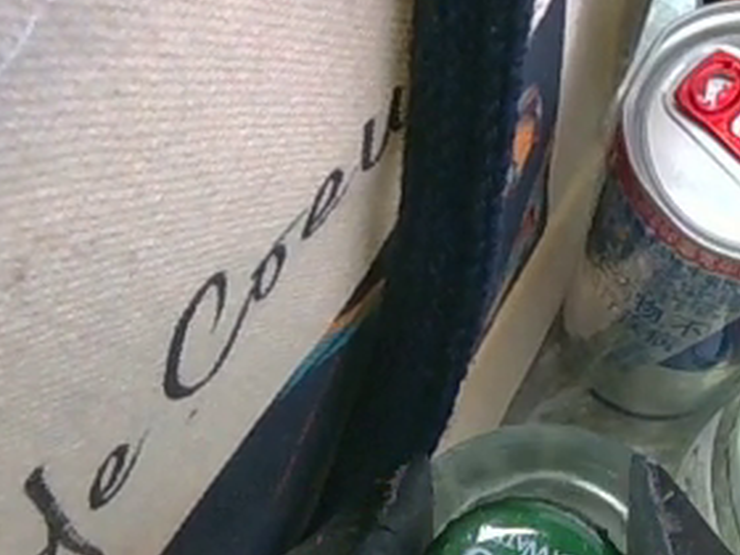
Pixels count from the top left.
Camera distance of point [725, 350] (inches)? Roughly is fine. Approximately 8 in.
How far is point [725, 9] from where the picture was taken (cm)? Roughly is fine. Approximately 18 cm.
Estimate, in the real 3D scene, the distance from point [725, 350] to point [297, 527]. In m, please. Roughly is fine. Approximately 0.11 m.
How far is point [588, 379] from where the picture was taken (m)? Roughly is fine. Approximately 0.29 m.
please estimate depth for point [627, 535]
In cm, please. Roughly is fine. Approximately 13 cm.
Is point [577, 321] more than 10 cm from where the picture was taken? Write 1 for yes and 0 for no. 1
